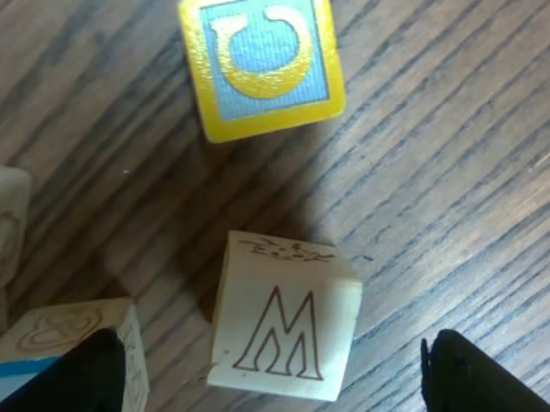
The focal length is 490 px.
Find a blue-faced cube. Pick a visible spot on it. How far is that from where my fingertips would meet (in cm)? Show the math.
Where the fingertips would meet: at (264, 355), depth ≈ 9.5 cm
Blue-faced cube: at (259, 23), depth ≈ 9.6 cm
Forward = object depth - fingertip depth = 9.6 - 9.5 = 0.1 cm
Right of the fingertips ≈ -0.1 cm
Down from the fingertips ≈ -6.5 cm
Distance = √(forward² + right² + down²) = √(0.1² + (-0.1)² + (-6.5)²) = 6.5 cm
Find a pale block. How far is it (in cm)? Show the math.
Position in the image: (289, 292)
Opposite edges: (273, 393), (298, 242)
Span in pixels = √((298 - 273)² + (393 - 242)²) = 153 px
Real span ≈ 3.6 cm
Distance from the camera = focal length × real span / span in pixels = 490 × 3.6 / 153 = 11.5 cm
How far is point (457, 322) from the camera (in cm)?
14.3
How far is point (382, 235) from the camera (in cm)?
13.7
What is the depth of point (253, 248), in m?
0.117
